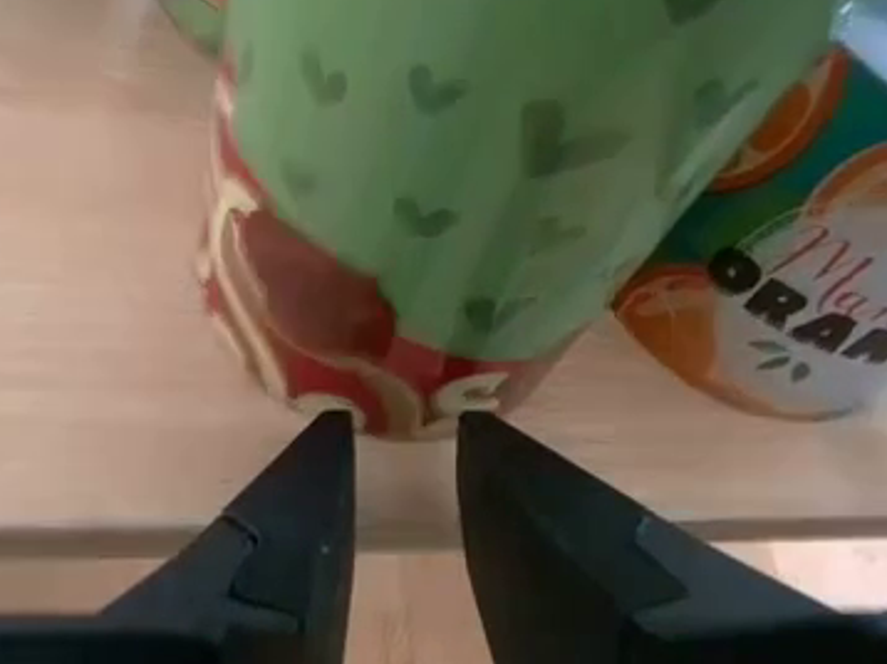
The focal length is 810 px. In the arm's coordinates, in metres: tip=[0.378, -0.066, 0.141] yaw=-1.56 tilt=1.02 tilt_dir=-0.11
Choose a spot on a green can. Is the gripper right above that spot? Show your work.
Green can: pixel (509, 105)
Where the gripper would land: (409, 463)
Error right in the picture ≈ -0.007 m (measured in the arm's xy plane; from this camera angle, the point appears right of the landing spot)
Error up in the picture ≈ 0.004 m
Picture right, in the arm's axes = (cos(yaw), sin(yaw)) = (cos(-1.56), sin(-1.56)) = (0.011, -1.000)
Picture up, in the arm's axes = (-sin(yaw), cos(yaw)) = (1.000, 0.011)
Move = error right · picture right + error up · picture up = -0.007 · (0.011, -1.000) + 0.004 · (1.000, 0.011) = (0.004, 0.007) m
New position = tip + move = (0.378, -0.066) + (0.004, 0.007) = (0.382, -0.059) m
Distance to move = √(0.004² + 0.007²) = 0.008 m
Lined up (within 0.02 m)? 0.008 < 0.02, so yes
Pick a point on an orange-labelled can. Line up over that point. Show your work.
Orange-labelled can: pixel (833, 253)
Where the gripper would land: (409, 463)
Error right in the picture ≈ 0.051 m
Error up in the picture ≈ 0.020 m
Picture right, in the arm's axes = (cos(yaw), sin(yaw)) = (cos(-1.56), sin(-1.56)) = (0.011, -1.000)
Picture up, in the arm's axes = (-sin(yaw), cos(yaw)) = (1.000, 0.011)
Move = error right · picture right + error up · picture up = 0.051 · (0.011, -1.000) + 0.020 · (1.000, 0.011) = (0.021, -0.051) m
New position = tip + move = (0.378, -0.066) + (0.021, -0.051) = (0.399, -0.117) m
Distance to move = √(0.021² + (-0.051)²) = 0.055 m
Lined up to begin with (within 0.02 m)? 0.055 ≥ 0.02, so no
